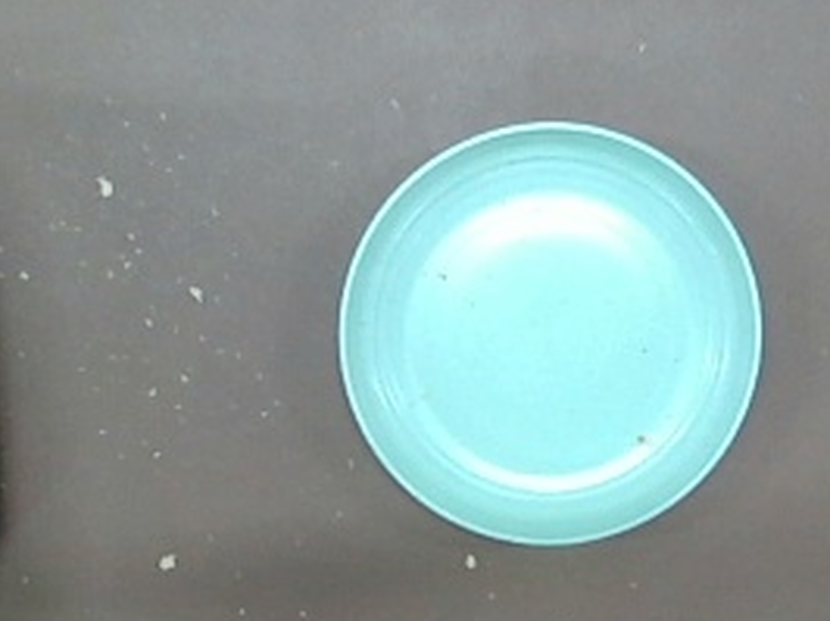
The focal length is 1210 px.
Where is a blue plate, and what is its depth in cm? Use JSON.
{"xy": [550, 316], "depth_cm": 58.5}
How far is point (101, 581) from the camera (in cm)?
60.6
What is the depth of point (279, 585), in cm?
60.9
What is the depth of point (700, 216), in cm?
56.7
